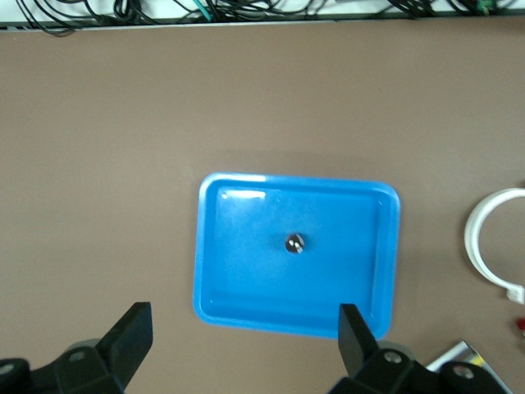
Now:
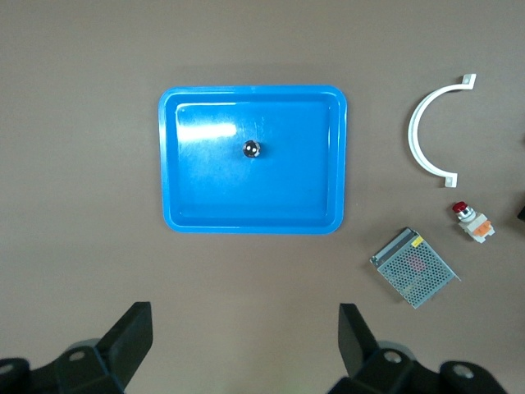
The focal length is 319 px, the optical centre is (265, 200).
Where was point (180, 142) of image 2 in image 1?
[218, 226]
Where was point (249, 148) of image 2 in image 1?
[292, 242]
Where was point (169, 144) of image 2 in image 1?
[206, 227]
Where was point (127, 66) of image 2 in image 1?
[172, 146]
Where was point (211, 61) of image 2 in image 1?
[258, 147]
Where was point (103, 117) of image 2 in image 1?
[142, 195]
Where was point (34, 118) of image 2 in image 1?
[73, 190]
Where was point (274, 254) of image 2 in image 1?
[309, 355]
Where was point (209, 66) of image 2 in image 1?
[256, 152]
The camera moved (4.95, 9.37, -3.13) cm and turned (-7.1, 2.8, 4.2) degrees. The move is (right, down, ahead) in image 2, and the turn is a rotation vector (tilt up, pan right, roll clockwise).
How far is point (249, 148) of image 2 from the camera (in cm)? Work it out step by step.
Match in image 1: (292, 242)
Lens distortion: small
Corrected for the turn = (292, 242) rotated by (7.1, -2.8, -4.2) degrees = (278, 201)
Disparity in y = 201 − 148 = 53 px
Pixels from centre = 201 − 200 = 1 px
Depth = (focal length × move down − pixels from centre × move ahead) / disparity = (319 × 9.37 − 1 × (-3.13)) / 53 = (2989.03 − (-3.13)) / 53 = 2992.16 / 53 = 56.5 cm
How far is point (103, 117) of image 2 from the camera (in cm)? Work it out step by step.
Match in image 1: (142, 195)
Lens distortion: small
Corrected for the turn = (142, 195) rotated by (7.1, -2.8, -4.2) degrees = (121, 165)
Disparity in y = 165 − 117 = 48 px
Pixels from centre = 165 − 200 = -35 px
Depth = (focal length × move down − pixels from centre × move ahead) / disparity = (319 × 9.37 − (-35) × (-3.13)) / 48 = (2989.03 − 109.55) / 48 = 2879.48 / 48 = 60.0 cm
